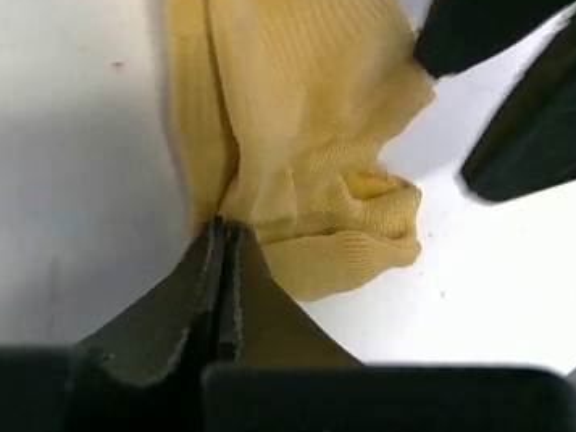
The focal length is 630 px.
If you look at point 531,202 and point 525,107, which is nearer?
point 525,107

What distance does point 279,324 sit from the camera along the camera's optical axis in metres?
0.088

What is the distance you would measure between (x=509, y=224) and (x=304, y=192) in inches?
4.00

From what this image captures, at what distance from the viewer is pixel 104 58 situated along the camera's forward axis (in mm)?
139

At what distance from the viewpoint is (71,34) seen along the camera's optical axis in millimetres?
134

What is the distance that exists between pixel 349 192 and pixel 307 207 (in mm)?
13

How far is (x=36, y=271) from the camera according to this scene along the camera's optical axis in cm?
13.6

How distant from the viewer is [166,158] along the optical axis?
15.1 centimetres

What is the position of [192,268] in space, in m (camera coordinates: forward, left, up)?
(0.113, 0.017, -0.009)

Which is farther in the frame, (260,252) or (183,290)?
(260,252)

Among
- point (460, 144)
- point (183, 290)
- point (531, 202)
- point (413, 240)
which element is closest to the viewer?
point (183, 290)

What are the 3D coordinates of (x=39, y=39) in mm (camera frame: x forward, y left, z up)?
(130, 53, 38)

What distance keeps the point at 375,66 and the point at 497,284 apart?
103mm

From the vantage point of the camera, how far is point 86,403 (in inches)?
1.55

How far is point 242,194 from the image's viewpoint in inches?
5.77

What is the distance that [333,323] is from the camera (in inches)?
7.34

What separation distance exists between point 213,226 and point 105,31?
1.99 inches

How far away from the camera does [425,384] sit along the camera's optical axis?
1.36 inches

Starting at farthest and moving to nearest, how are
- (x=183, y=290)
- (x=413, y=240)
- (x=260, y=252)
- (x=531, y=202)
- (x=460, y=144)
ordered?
(x=531, y=202), (x=460, y=144), (x=413, y=240), (x=260, y=252), (x=183, y=290)

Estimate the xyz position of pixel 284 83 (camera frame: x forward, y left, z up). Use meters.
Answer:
(0.153, 0.001, 0.033)

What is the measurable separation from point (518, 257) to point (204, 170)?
13.8cm

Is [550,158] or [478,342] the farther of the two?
[478,342]

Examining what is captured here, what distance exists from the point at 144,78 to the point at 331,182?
0.055 m
